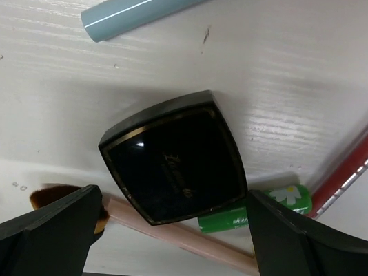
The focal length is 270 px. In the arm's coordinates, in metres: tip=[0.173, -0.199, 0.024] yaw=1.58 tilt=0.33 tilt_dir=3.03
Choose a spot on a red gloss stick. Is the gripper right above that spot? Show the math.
Red gloss stick: pixel (362, 160)
Going straight down, the gripper lands at: (171, 192)
Offset right in the picture ~ 0.105 m
Offset up in the picture ~ 0.016 m
Picture right, in the arm's axes = (cos(yaw), sin(yaw)) = (cos(1.58), sin(1.58)) = (-0.009, 1.000)
Picture up, in the arm's axes = (-sin(yaw), cos(yaw)) = (-1.000, -0.009)
Move = offset right * picture right + offset up * picture up = 0.105 * (-0.009, 1.000) + 0.016 * (-1.000, -0.009) = (-0.017, 0.105) m
New position = tip + move = (0.173, -0.199) + (-0.017, 0.105) = (0.156, -0.094) m
Distance to move = sqrt((-0.017)**2 + 0.105**2) = 0.106 m
Lined up (within 0.02 m)? 0.106 >= 0.02, so no
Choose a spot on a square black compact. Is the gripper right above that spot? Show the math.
Square black compact: pixel (176, 167)
Going straight down, the gripper lands at: (171, 192)
Offset right in the picture ~ 0.002 m
Offset up in the picture ~ 0.018 m
Picture right, in the arm's axes = (cos(yaw), sin(yaw)) = (cos(1.58), sin(1.58)) = (-0.009, 1.000)
Picture up, in the arm's axes = (-sin(yaw), cos(yaw)) = (-1.000, -0.009)
Move = offset right * picture right + offset up * picture up = 0.002 * (-0.009, 1.000) + 0.018 * (-1.000, -0.009) = (-0.018, 0.002) m
New position = tip + move = (0.173, -0.199) + (-0.018, 0.002) = (0.155, -0.197) m
Distance to move = sqrt((-0.018)**2 + 0.002**2) = 0.018 m
Lined up (within 0.02 m)? 0.018 < 0.02, so yes
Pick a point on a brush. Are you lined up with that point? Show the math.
Brush: pixel (182, 237)
Going straight down, the gripper lands at: (171, 192)
Offset right in the picture ~ 0.007 m
Offset up in the picture ~ -0.045 m
Picture right, in the arm's axes = (cos(yaw), sin(yaw)) = (cos(1.58), sin(1.58)) = (-0.009, 1.000)
Picture up, in the arm's axes = (-sin(yaw), cos(yaw)) = (-1.000, -0.009)
Move = offset right * picture right + offset up * picture up = 0.007 * (-0.009, 1.000) + (-0.045) * (-1.000, -0.009) = (0.045, 0.007) m
New position = tip + move = (0.173, -0.199) + (0.045, 0.007) = (0.218, -0.192) m
Distance to move = sqrt(0.045**2 + 0.007**2) = 0.046 m
Lined up (within 0.02 m)? 0.046 >= 0.02, so no
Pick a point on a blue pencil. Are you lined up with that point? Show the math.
Blue pencil: pixel (144, 12)
Going straight down, the gripper lands at: (171, 192)
Offset right in the picture ~ -0.009 m
Offset up in the picture ~ 0.087 m
Picture right, in the arm's axes = (cos(yaw), sin(yaw)) = (cos(1.58), sin(1.58)) = (-0.009, 1.000)
Picture up, in the arm's axes = (-sin(yaw), cos(yaw)) = (-1.000, -0.009)
Move = offset right * picture right + offset up * picture up = -0.009 * (-0.009, 1.000) + 0.087 * (-1.000, -0.009) = (-0.087, -0.010) m
New position = tip + move = (0.173, -0.199) + (-0.087, -0.010) = (0.086, -0.209) m
Distance to move = sqrt((-0.087)**2 + (-0.010)**2) = 0.088 m
Lined up (within 0.02 m)? 0.088 >= 0.02, so no
